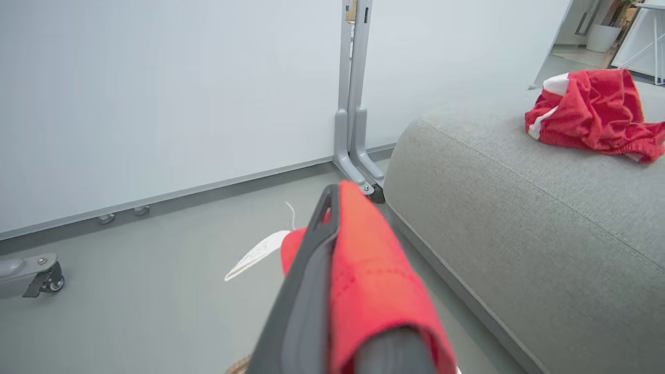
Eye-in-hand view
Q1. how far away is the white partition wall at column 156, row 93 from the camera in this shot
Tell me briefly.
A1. 53.0 cm or so.

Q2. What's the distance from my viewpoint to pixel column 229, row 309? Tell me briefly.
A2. That's 50.9 cm.

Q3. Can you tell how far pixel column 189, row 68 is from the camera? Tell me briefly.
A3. It's 53.4 cm away.

